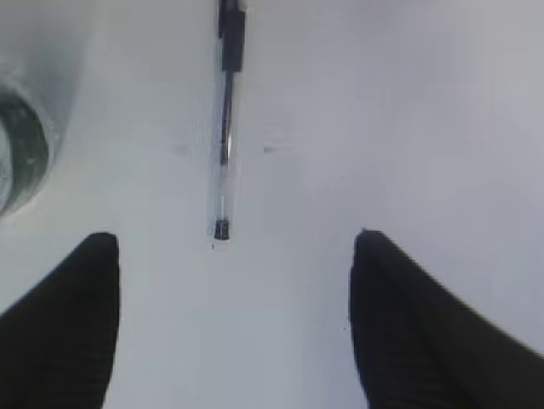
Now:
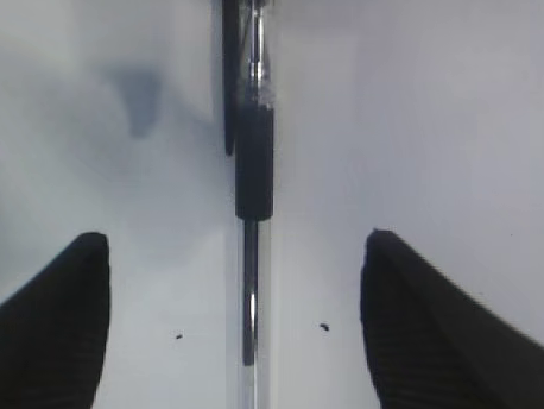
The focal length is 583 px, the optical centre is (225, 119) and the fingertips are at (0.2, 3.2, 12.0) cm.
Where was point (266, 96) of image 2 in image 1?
[243, 3]
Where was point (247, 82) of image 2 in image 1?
out of view
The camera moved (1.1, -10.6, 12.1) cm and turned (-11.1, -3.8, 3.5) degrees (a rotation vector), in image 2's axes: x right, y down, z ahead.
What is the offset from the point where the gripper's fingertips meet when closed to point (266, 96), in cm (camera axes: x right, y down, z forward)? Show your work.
Match in image 1: (243, 3)
Lens distortion: small
Without the rotation = (243, 3) rotated by (11.1, 3.8, -3.5) degrees = (273, -124)
Parallax in y = -124 - 96 = -220 px
Pixels from centre = -124 - 119 = -243 px
Depth = (focal length × move down - pixels from centre × move ahead) / parallax = (583 × (-10.6) - (-243) × 12.1) / (-220) = (-6179.8 - (-2940.3)) / (-220) = -3239.5 / (-220) = 14.7 cm
Right of the camera = (x - centre x) × depth / focal length = (266 - 225) × 14.7 / 583 = 1.0 cm
Down from the camera = (y - centre y) × depth / focal length = (96 - 119) × 14.7 / 583 = -0.6 cm
Offset = (right, down, depth) - fingertips = (1.0, -0.6, 14.7) - (0.2, 3.2, 12.0) = (0.8, -3.8, 2.7) cm
Between the fingers? no
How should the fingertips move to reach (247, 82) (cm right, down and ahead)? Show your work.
Match in image 1: out of view, so can't triangulate
Depth by eye ≈ 14.6 cm
Right of the camera = (x - centre x) × depth / focal length = (247 - 225) × 14.6 / 583 = 0.6 cm
Down from the camera = (y - centre y) × depth / focal length = (82 - 119) × 14.6 / 583 = -0.9 cm
Offset = (right, down, depth) - fingertips = (0.6, -0.9, 14.6) - (0.2, 3.2, 12.0) = (0.4, -4.1, 2.6) cm
Between the fingers? no
